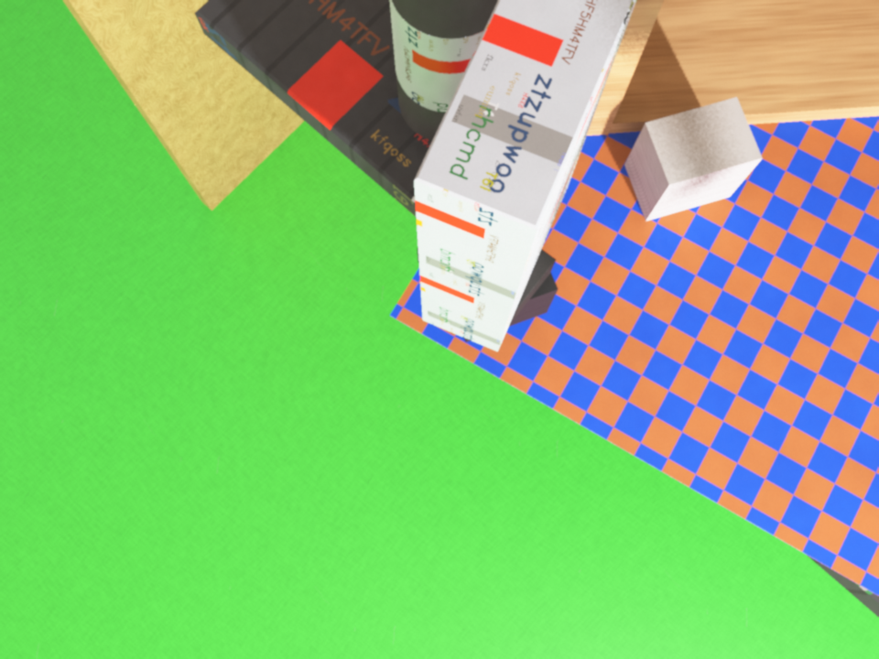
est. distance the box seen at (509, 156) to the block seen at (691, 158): 23.8 centimeters.
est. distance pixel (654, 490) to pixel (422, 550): 32.1 centimeters.
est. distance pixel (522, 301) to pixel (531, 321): 7.3 centimeters.
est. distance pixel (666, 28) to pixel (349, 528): 83.5 centimeters.
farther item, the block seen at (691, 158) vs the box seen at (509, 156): The block.
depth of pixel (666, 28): 53.7 centimeters.
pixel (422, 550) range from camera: 118.9 centimeters.
